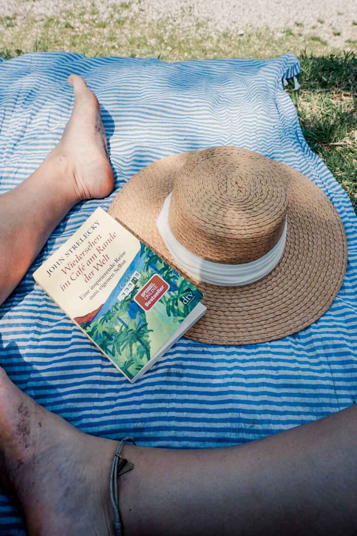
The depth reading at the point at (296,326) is 65.5 centimetres.
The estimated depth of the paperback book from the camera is 63.2 centimetres.
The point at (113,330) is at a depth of 61.5 centimetres.
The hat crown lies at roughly 59.9 centimetres from the camera.
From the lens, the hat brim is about 65.8 centimetres away.
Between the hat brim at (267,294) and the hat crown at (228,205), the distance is 14.5 centimetres.
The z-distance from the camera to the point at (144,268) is 64.4 centimetres.
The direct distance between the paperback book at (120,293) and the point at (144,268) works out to 4.8 centimetres.
